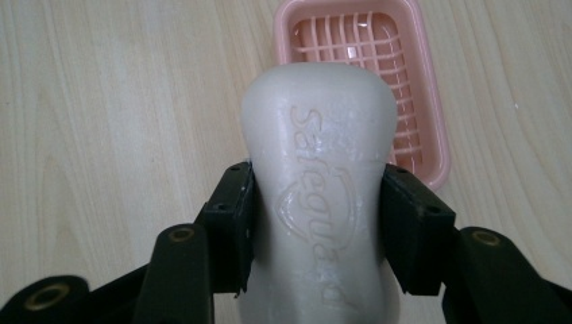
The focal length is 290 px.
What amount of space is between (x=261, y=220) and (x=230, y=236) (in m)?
0.01

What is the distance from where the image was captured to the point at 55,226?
17.5 cm

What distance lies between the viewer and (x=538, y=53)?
20.4cm

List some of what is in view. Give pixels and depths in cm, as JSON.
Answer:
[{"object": "white soap bar", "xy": [317, 196], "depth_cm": 6.9}]

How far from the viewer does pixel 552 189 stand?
19.2cm

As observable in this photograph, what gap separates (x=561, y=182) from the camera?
0.632ft

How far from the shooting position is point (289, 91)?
74 millimetres

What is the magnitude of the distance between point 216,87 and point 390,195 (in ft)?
0.48

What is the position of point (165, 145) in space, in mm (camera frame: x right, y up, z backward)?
(-75, 10, -184)

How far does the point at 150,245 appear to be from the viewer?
0.579 ft

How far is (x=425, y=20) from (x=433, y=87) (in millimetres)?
71

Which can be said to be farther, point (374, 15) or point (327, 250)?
point (374, 15)

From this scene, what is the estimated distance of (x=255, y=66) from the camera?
0.19 meters

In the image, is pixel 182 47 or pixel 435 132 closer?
pixel 435 132

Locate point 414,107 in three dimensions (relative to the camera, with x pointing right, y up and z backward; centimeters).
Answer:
(7.6, 3.2, -17.2)

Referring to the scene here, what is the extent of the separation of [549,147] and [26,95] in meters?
0.34

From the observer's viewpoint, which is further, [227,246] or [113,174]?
[113,174]

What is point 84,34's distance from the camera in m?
0.19
